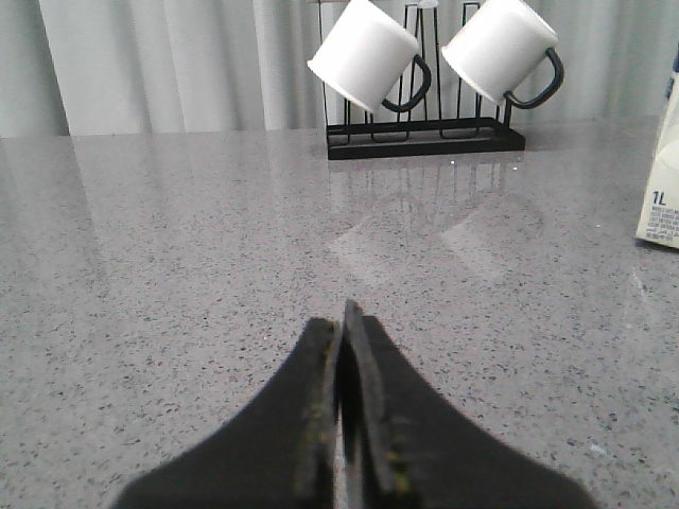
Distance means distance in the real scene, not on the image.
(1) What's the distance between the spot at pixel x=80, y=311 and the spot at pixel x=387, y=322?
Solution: roughly 180 mm
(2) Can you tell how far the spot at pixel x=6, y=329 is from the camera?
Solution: roughly 292 mm
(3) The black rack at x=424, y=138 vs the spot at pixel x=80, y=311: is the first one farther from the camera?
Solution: yep
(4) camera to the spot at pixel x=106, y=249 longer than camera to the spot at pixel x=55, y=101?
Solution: nope
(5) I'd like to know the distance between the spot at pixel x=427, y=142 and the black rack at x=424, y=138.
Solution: roughly 62 mm
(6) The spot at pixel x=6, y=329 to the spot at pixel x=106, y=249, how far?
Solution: roughly 106 mm
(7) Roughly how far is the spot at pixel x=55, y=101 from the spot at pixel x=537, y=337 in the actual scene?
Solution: roughly 775 mm
